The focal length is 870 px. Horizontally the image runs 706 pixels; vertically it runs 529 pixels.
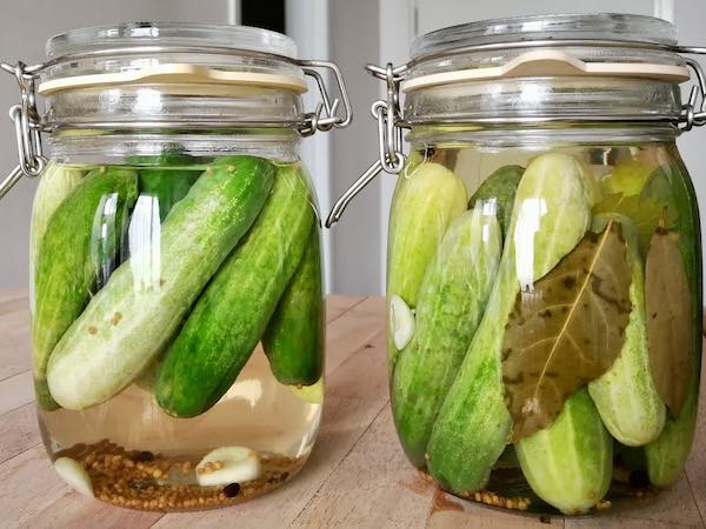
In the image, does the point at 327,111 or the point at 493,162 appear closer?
the point at 493,162

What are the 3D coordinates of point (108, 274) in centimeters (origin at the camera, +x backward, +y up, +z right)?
(-47, -1, -13)

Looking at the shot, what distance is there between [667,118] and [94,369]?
0.33 m

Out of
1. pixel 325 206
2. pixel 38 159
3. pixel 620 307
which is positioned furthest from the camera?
pixel 325 206

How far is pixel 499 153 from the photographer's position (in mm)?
468

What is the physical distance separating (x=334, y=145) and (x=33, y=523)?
2.84 metres

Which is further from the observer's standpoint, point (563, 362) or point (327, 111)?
point (327, 111)

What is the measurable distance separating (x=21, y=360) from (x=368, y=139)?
296 cm

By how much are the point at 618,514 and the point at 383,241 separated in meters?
3.34

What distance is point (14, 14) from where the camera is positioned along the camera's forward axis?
2.06m

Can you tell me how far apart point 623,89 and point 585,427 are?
18 cm

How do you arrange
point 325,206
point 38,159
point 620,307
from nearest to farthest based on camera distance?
1. point 620,307
2. point 38,159
3. point 325,206

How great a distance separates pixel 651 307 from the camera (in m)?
0.44

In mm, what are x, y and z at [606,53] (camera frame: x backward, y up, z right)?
(-444, 108, 129)

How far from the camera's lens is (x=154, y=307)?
46 cm

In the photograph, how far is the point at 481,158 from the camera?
0.47 m

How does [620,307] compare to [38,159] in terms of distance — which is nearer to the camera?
[620,307]

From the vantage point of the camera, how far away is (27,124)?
1.73 ft

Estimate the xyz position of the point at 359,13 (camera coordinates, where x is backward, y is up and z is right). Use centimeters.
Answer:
(-349, 101, 3)

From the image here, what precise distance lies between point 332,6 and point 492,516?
9.67ft

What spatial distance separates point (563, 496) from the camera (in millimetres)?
448

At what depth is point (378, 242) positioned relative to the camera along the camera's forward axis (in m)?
3.76

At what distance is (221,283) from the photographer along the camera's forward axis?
467 mm
